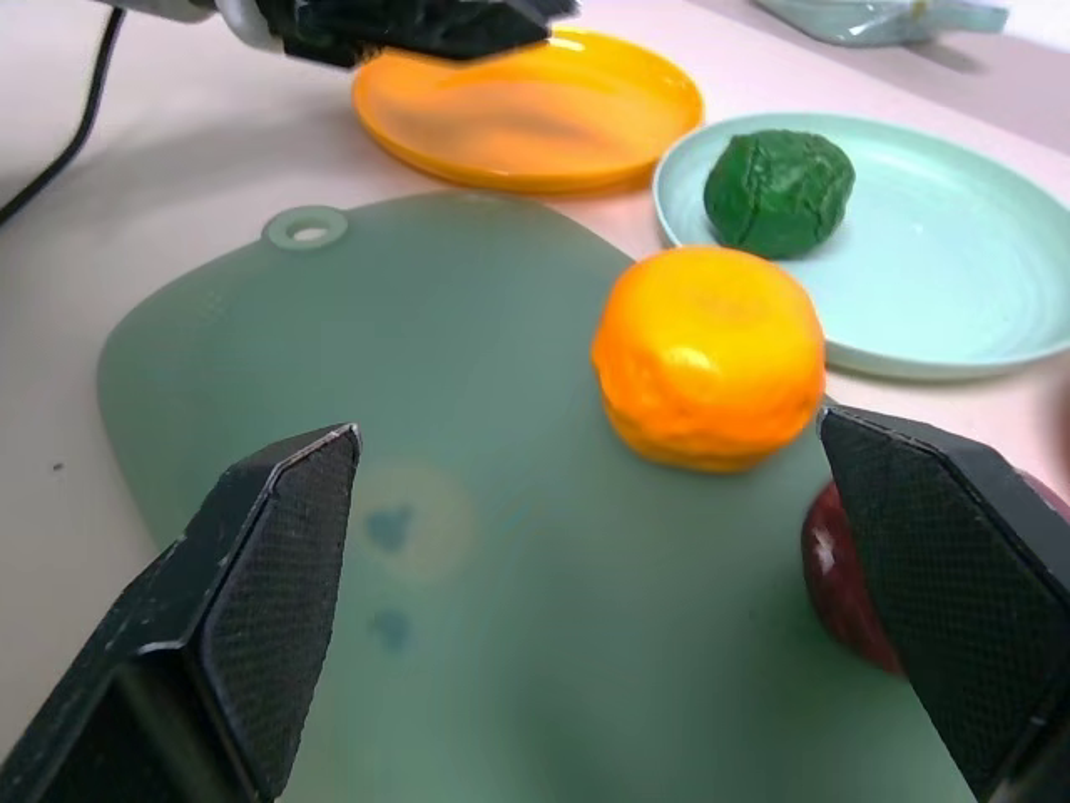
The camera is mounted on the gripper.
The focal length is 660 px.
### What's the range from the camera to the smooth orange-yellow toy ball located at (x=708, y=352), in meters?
0.182 m or so.

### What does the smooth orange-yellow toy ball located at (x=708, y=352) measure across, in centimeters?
Around 6.8 cm, I'd say.

